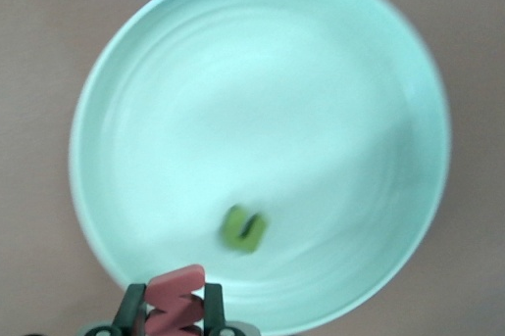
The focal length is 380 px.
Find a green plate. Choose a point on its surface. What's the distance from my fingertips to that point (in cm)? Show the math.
Where the fingertips would meet: at (176, 308), depth ≈ 16.4 cm
Green plate: at (277, 80), depth ≈ 21.1 cm
Ahead = object depth - fingertip depth = 21.1 - 16.4 = 4.7 cm
Right of the fingertips ≈ 5.3 cm
Down from the fingertips ≈ -10.9 cm
Straight-line distance = sqrt(ahead^2 + right^2 + down^2) = sqrt(4.7^2 + 5.3^2 + (-10.9)^2) = 13.0 cm
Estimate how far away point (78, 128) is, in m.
0.19
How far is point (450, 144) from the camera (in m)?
0.23
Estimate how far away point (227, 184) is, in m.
0.22
